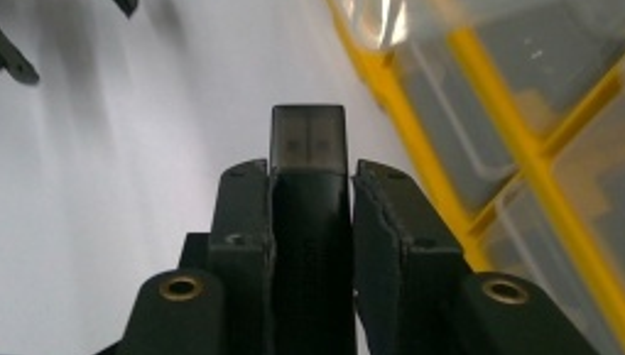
| line length the point at x=545, y=91 to the small black block @ x=307, y=238 | 154 millimeters |
| spatial distance the point at x=591, y=57 to the point at x=319, y=260 | 139 millimeters |
| the small black block @ x=307, y=238 or the point at x=545, y=91 in front | the small black block @ x=307, y=238 |
| the point at x=170, y=214 distance from lens | 336 millimeters |
| lens-to-point at x=466, y=243 distance | 311 millimeters |
| the point at x=275, y=45 distance from lens | 396 millimeters |
